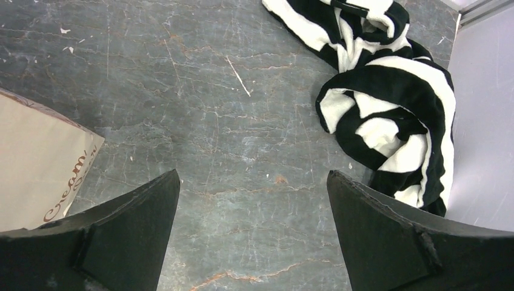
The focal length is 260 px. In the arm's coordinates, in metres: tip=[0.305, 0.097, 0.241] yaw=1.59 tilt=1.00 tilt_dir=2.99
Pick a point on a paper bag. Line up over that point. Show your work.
Paper bag: pixel (48, 147)
Spot straight below the gripper: (211, 172)
Error right in the image ≈ -0.148 m
Error up in the image ≈ 0.022 m
Image right, in the arm's axes = (cos(yaw), sin(yaw)) = (cos(1.59), sin(1.59)) = (-0.019, 1.000)
Image up, in the arm's axes = (-sin(yaw), cos(yaw)) = (-1.000, -0.019)
Move = error right × image right + error up × image up = -0.148 × (-0.019, 1.000) + 0.022 × (-1.000, -0.019) = (-0.019, -0.148) m
New position = tip + move = (0.305, 0.097) + (-0.019, -0.148) = (0.286, -0.051) m
Length of the move = √((-0.019)² + (-0.148)²) = 0.149 m
Already lined up (within 0.02 m)? 0.149 ≥ 0.02, so no
